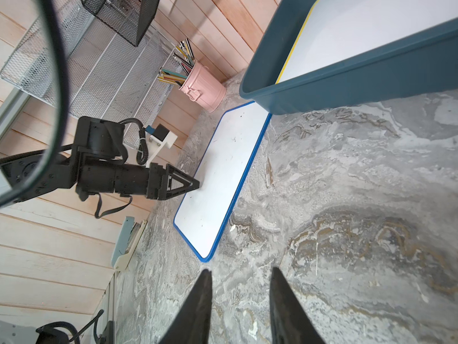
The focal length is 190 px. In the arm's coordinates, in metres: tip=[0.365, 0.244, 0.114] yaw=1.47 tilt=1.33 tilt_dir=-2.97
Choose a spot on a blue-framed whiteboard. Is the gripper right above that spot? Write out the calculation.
Blue-framed whiteboard: at (222, 178)
Going straight down, the gripper lands at: (343, 309)
Error right in the picture ≈ -0.168 m
Error up in the picture ≈ 0.221 m
Picture right, in the arm's axes = (cos(yaw), sin(yaw)) = (cos(1.47), sin(1.47)) = (0.101, 0.995)
Picture up, in the arm's axes = (-sin(yaw), cos(yaw)) = (-0.995, 0.101)
Move = error right × picture right + error up × picture up = -0.168 × (0.101, 0.995) + 0.221 × (-0.995, 0.101) = (-0.237, -0.145) m
Target = tip + move = (0.365, 0.244) + (-0.237, -0.145) = (0.128, 0.099) m
Distance to move = √((-0.237)² + (-0.145)²) = 0.278 m
Lined up (within 0.02 m)? 0.278 ≥ 0.02, so no
